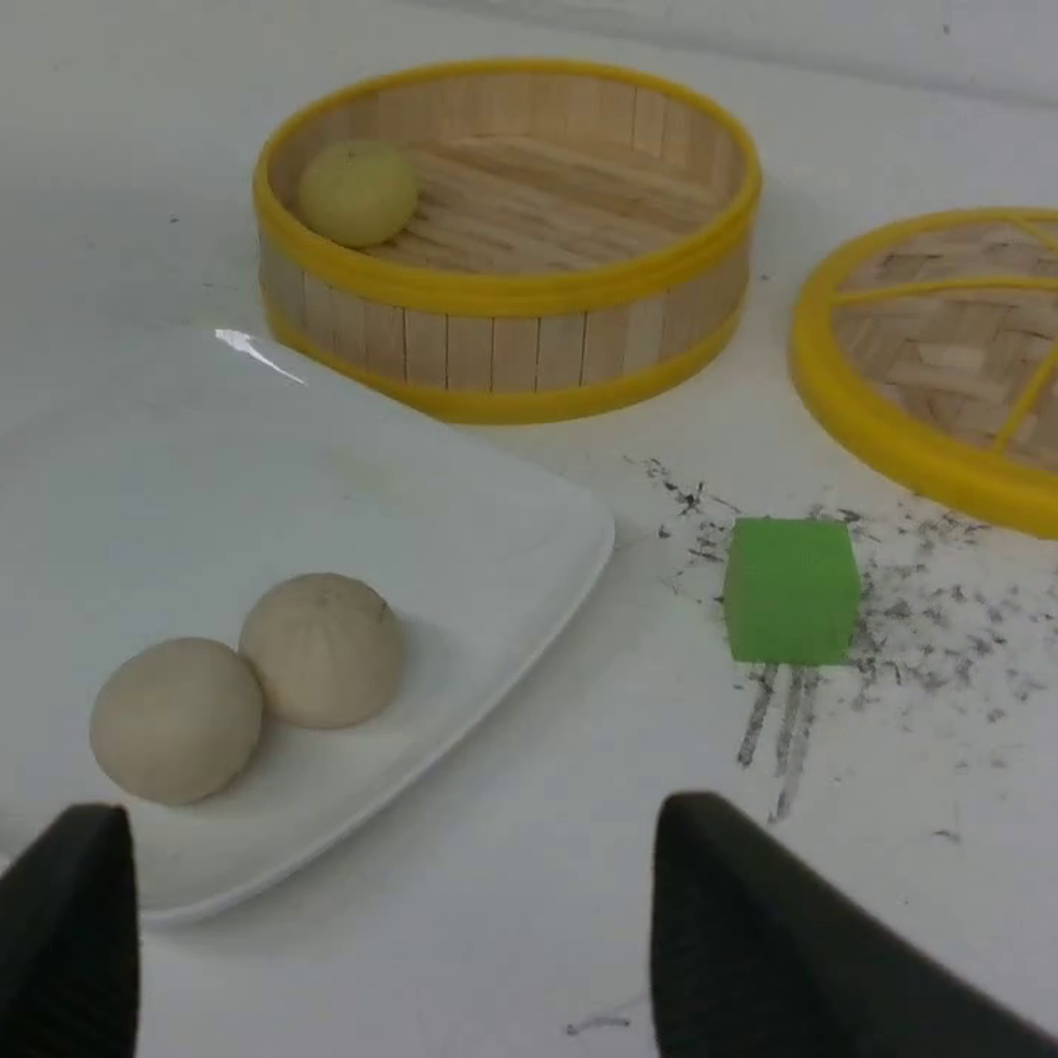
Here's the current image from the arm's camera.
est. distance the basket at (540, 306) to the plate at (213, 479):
144 mm
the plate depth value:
527 mm
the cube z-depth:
421 mm
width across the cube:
42 mm
